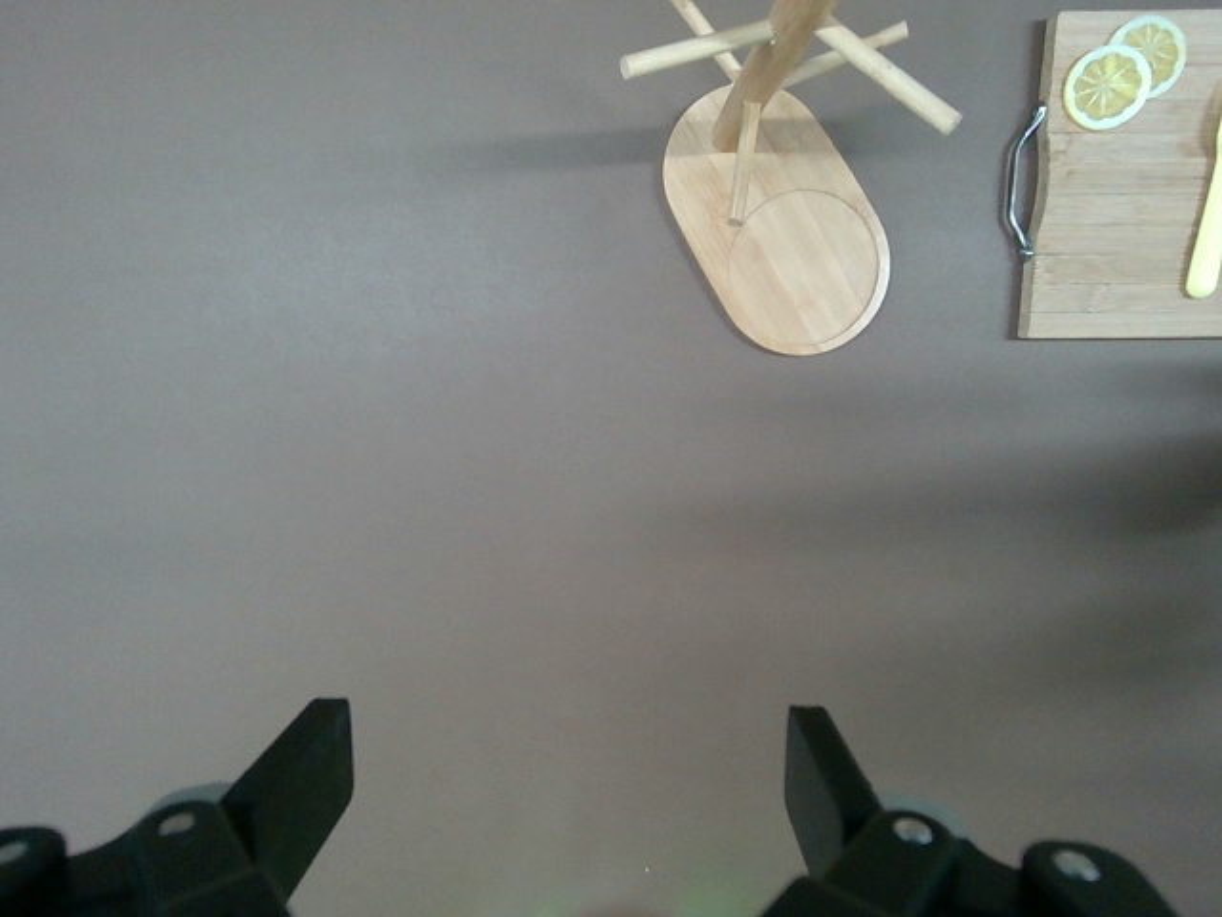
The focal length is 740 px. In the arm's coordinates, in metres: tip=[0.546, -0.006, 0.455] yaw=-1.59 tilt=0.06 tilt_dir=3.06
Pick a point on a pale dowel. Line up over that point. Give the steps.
Pale dowel: pixel (707, 46)
Where the gripper would land: (606, 460)
Offset right in the image ≈ 0.055 m
Offset up in the image ≈ 0.226 m
Image right, in the arm's axes = (cos(yaw), sin(yaw)) = (cos(-1.59), sin(-1.59)) = (-0.019, -1.000)
Image up, in the arm's axes = (-sin(yaw), cos(yaw)) = (1.000, -0.019)
Move = offset right × image right + offset up × image up = 0.055 × (-0.019, -1.000) + 0.226 × (1.000, -0.019) = (0.225, -0.059) m
New position = tip + move = (0.546, -0.006) + (0.225, -0.059) = (0.771, -0.065) m
Length of the move = √(0.225² + (-0.059)²) = 0.233 m
Already lined up (within 0.02 m)? 0.233 ≥ 0.02, so no
